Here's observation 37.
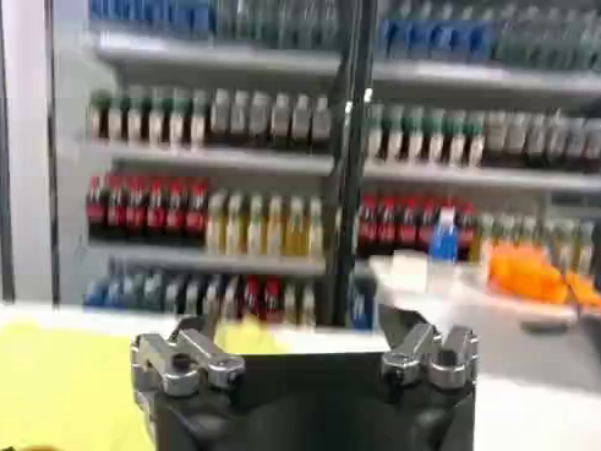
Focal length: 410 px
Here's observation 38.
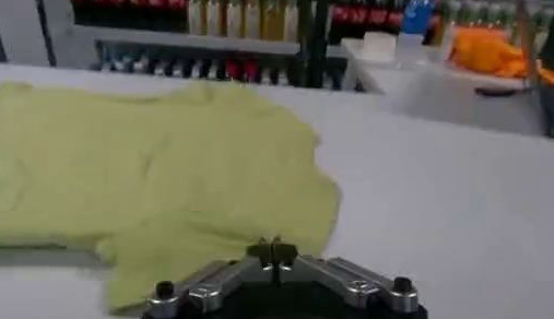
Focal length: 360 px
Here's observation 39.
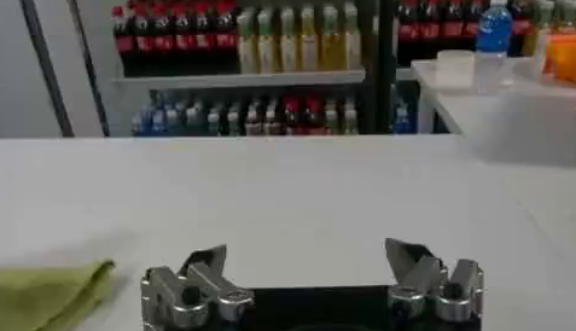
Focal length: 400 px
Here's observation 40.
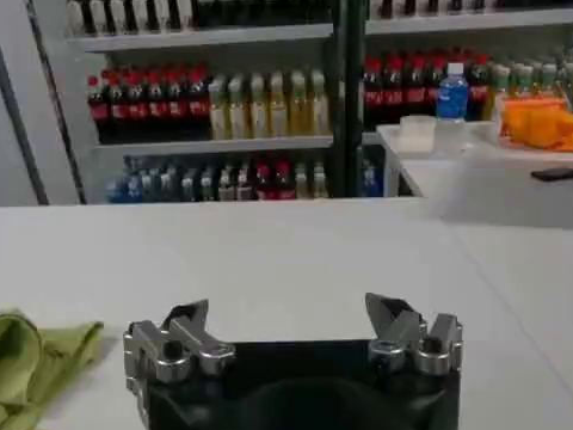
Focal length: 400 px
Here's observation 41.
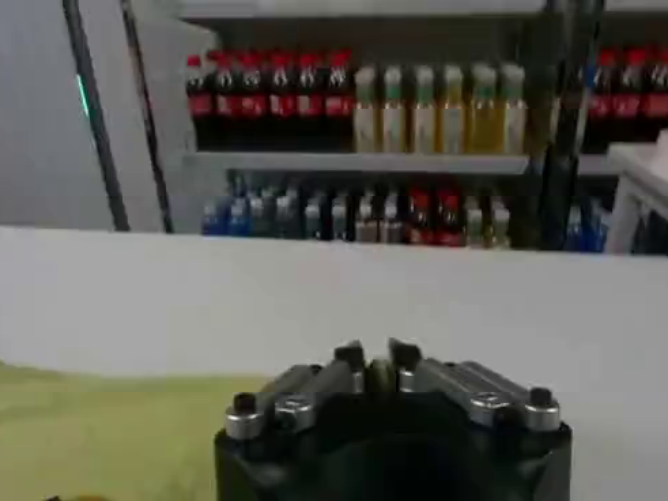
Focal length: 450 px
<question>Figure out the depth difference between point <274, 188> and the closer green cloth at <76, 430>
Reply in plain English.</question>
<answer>The depth gap between the green cloth at <76, 430> and the farther point <274, 188> is 1.13m.</answer>
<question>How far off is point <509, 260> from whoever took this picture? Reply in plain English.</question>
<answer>The range from the camera to point <509, 260> is 0.41m.</answer>
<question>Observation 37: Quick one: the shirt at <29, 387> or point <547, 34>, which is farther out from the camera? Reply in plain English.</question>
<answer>Depth comparison of point <547, 34> and the shirt at <29, 387>: the farther is point <547, 34>.</answer>
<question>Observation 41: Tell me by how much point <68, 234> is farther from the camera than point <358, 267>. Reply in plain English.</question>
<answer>Point <68, 234> is farther from the camera than point <358, 267> by 0.11m.</answer>
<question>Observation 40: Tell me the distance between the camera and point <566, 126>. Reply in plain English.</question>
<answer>The depth at point <566, 126> is 0.93m.</answer>
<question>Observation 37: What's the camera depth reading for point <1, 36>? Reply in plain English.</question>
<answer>The photo places point <1, 36> at a depth of 1.88m.</answer>
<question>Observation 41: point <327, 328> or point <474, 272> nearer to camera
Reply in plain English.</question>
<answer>From the camera's viewpoint, the closer of point <327, 328> and point <474, 272> is point <327, 328>.</answer>
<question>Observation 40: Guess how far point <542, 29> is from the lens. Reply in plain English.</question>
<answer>Seen from the camera, point <542, 29> lies at a depth of 1.56m.</answer>
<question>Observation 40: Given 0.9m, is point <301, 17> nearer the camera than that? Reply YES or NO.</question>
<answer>NO</answer>
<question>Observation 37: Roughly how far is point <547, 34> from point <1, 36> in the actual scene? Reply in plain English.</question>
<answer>From point <547, 34> to point <1, 36> it is 2.33m.</answer>
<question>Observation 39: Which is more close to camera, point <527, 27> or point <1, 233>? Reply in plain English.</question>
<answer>Between point <527, 27> and point <1, 233>, the one that comes first in depth is point <1, 233>.</answer>
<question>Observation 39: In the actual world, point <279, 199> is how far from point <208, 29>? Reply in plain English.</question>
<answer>The 3D distance between point <279, 199> and point <208, 29> comes to 1.02m.</answer>
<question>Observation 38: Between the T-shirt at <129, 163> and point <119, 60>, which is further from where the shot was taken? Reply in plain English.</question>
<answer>Comparing point <119, 60> with the T-shirt at <129, 163>, the object at greater depth is point <119, 60>.</answer>
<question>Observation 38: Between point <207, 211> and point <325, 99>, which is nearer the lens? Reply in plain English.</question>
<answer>Comparing how far point <325, 99> and point <207, 211> are from the camera, the nearer is point <207, 211>.</answer>
